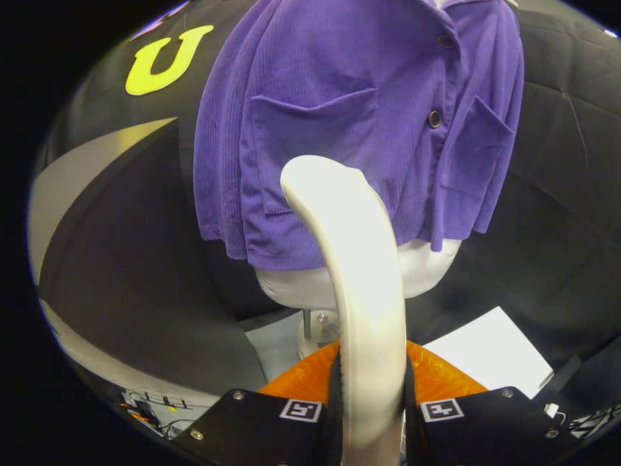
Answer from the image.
**How much farther away does the white mannequin torso at <424, 269> sit than the purple short-sleeved shirt at <365, 109>?**
117 millimetres

**Distance of the garment steamer at <358, 277> from camera < 220 millimetres? Answer yes or no.**
Yes

**Is the spot at pixel <484, 246> farther from the camera than the spot at pixel <440, 234>, or is it the other way around?**
The spot at pixel <484, 246>

